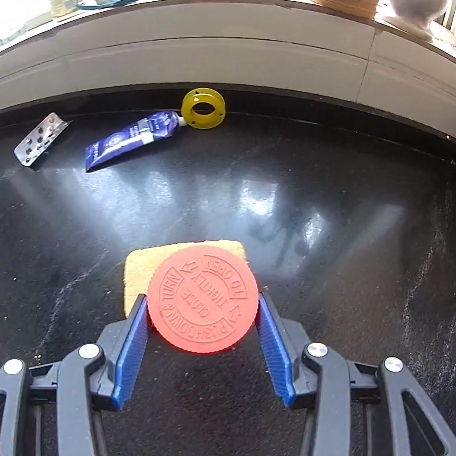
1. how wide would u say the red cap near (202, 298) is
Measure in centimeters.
4.9 centimeters
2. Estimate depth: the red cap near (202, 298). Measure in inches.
4.4 inches
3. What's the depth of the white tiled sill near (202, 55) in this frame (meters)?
0.298 meters
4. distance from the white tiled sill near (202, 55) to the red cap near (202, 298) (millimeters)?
327 millimeters
